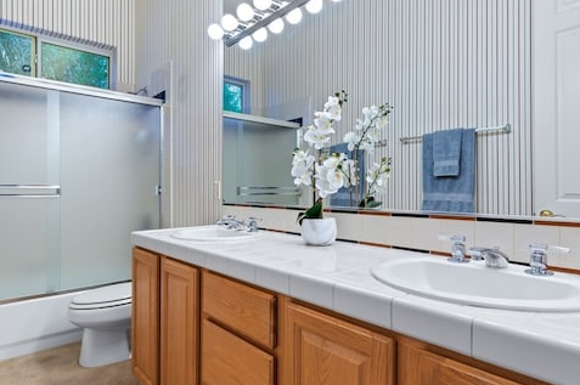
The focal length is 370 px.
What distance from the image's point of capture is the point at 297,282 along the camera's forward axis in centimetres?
91

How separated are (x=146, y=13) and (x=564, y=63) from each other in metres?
3.24

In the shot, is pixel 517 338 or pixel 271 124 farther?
pixel 271 124

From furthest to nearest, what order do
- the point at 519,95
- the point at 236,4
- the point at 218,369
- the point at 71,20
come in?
the point at 71,20
the point at 236,4
the point at 218,369
the point at 519,95

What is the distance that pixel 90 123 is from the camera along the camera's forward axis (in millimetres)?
2672

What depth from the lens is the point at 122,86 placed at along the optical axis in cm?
335

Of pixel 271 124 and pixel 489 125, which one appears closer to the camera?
pixel 489 125

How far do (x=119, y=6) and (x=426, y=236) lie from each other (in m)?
3.43

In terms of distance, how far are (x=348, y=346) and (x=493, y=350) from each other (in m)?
0.30

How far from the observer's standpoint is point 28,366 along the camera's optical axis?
7.20ft

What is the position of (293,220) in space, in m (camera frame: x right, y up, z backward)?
(0.02, -0.12, -1.72)

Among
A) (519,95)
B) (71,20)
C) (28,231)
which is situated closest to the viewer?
(519,95)

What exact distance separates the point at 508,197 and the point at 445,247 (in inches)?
9.2

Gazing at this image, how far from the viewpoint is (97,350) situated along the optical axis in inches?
86.0

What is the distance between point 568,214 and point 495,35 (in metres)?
0.53

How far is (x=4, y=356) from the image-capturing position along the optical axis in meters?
2.29

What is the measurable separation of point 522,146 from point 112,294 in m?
2.15

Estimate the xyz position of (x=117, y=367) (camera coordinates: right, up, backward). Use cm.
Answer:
(-95, -96, -217)

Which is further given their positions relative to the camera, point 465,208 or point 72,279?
point 72,279

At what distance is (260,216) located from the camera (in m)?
1.90

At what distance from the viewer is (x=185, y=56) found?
8.33 ft

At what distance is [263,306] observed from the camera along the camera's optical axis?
3.31 feet

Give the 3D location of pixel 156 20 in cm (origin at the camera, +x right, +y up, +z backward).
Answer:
(-109, 141, -299)
